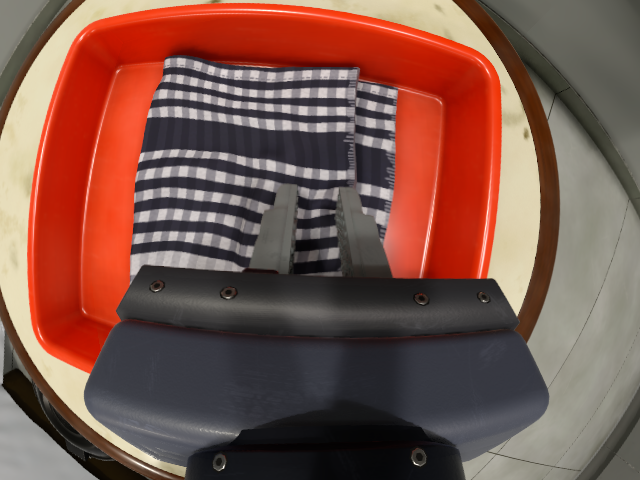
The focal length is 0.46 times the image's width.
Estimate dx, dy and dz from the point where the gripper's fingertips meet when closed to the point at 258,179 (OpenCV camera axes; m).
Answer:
(-0.037, -0.016, 0.013)

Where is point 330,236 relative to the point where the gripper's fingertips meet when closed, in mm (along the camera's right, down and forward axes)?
(8, 20, 20)

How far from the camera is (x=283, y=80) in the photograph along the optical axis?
0.172 metres

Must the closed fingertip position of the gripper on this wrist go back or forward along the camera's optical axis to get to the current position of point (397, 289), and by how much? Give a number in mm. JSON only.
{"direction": "back", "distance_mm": 86}

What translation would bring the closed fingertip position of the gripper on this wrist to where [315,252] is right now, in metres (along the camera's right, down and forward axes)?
(-0.001, 0.029, 0.018)

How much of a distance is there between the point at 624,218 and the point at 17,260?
165.8 centimetres

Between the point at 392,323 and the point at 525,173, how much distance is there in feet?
0.713

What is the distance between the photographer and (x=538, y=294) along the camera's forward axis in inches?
8.10

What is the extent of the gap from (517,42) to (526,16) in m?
0.110

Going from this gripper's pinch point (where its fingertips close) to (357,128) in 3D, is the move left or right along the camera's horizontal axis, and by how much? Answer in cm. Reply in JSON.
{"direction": "right", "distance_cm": 2.7}

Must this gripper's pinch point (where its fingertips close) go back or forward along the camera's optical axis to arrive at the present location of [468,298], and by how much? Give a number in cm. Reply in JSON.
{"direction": "back", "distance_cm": 8.8}

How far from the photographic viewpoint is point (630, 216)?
731mm

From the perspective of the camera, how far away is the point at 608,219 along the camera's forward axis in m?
0.721

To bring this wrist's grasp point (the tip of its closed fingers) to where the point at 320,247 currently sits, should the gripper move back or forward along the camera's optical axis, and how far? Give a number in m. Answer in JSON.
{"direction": "forward", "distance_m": 0.020}

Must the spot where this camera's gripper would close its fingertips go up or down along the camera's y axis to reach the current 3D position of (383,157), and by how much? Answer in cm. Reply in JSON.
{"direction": "up", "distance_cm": 3.2}

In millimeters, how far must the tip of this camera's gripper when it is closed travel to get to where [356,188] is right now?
37

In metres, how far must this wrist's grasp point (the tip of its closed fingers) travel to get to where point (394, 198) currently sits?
0.060

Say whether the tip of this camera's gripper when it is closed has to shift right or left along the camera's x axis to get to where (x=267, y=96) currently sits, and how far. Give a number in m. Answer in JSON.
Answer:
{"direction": "left", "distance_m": 0.033}

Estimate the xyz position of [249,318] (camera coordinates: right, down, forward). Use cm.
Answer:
(-1.6, 1.8, 6.5)

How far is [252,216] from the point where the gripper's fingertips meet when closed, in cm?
4.1
